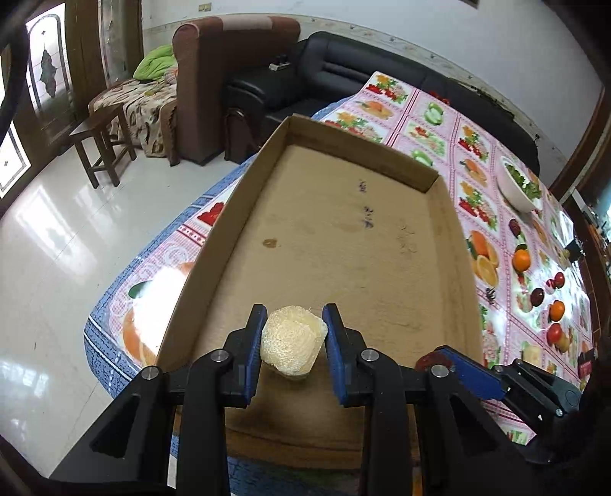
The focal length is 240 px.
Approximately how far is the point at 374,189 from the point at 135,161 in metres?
1.77

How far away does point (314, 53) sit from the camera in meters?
1.12

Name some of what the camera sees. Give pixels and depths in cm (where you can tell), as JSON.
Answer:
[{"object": "pink fruit-print tablecloth", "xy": [439, 126], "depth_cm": 40.6}, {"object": "white foam net", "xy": [291, 345]}, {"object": "shallow brown cardboard tray", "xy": [266, 148], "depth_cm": 20.2}]

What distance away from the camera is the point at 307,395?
12.7cm

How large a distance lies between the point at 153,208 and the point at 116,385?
1302mm

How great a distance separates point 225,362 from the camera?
7.6cm

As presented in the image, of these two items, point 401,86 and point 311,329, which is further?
point 401,86

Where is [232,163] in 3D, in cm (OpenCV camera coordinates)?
(-40.2, -57.1, 143.0)

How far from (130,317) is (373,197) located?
251 mm

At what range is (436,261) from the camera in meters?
0.21

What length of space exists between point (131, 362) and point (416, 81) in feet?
5.41

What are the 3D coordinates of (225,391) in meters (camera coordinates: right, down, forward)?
(-0.023, 0.047, 0.066)

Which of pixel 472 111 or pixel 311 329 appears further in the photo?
pixel 472 111

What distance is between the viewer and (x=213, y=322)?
143 mm

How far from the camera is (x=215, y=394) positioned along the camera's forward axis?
0.06 metres

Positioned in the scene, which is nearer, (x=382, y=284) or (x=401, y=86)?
(x=382, y=284)

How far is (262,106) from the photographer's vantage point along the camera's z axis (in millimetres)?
1041

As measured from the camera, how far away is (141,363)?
0.12 m
